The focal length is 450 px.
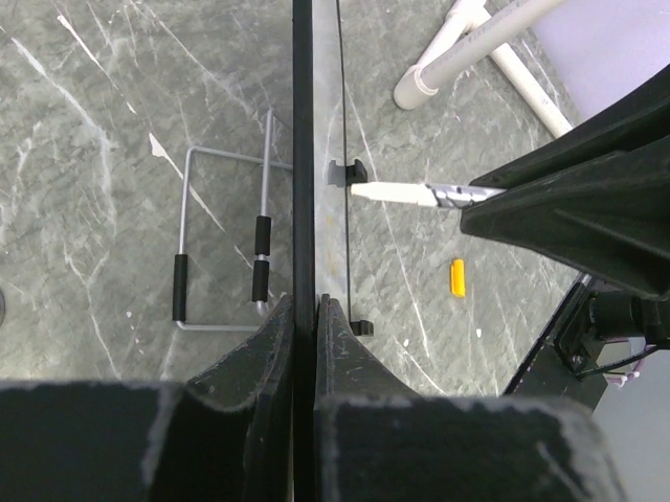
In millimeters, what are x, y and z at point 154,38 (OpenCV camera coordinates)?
(-155, -183, 386)

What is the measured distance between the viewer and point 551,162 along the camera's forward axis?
0.561 ft

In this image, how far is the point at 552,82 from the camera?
698 mm

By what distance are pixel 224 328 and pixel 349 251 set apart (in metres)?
0.14

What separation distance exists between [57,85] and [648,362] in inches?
32.52

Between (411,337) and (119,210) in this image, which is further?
(411,337)

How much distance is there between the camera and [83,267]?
1.072 ft

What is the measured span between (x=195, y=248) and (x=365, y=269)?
0.17 meters

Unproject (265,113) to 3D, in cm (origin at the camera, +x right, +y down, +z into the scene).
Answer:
(-6.6, -13.1, 42.9)

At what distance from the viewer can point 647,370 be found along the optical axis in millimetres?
678

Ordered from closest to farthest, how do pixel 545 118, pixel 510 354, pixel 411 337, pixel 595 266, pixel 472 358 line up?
pixel 595 266
pixel 411 337
pixel 472 358
pixel 510 354
pixel 545 118

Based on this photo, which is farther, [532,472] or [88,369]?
[88,369]

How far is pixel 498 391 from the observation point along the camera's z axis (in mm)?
516

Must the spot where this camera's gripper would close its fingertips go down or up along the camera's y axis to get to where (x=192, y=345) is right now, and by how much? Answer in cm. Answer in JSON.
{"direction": "down", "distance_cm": 5.6}

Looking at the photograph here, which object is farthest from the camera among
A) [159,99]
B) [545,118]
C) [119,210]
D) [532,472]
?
[545,118]

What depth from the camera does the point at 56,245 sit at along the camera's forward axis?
0.32 m

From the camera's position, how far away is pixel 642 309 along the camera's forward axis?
0.56 m

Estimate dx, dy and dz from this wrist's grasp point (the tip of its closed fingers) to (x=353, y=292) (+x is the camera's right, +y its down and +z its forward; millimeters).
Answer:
(25, 22, 292)

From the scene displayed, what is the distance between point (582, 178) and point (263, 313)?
28.9 centimetres

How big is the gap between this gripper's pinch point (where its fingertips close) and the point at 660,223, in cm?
12.4

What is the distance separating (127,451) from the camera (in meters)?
0.03

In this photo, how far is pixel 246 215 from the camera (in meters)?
0.40

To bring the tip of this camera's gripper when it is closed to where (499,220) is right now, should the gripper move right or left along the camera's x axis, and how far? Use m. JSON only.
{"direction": "right", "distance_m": 0.072}

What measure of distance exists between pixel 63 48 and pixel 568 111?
684mm

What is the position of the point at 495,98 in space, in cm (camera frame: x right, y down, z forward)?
(21.8, -20.7, 61.4)

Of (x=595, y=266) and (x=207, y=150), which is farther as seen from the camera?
(x=207, y=150)

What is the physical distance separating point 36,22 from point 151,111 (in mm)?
101
